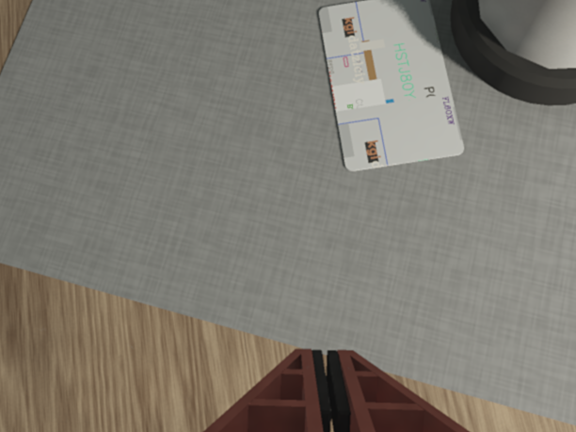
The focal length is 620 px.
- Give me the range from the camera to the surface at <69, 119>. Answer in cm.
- ~29.7 centimeters
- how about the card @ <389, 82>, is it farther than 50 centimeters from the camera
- no
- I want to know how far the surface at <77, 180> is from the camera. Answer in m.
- ~0.289 meters
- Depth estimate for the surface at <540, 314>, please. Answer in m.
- ~0.258 meters
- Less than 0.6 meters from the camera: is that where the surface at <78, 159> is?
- yes
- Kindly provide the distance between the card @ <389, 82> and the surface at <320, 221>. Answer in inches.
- ~2.9 inches
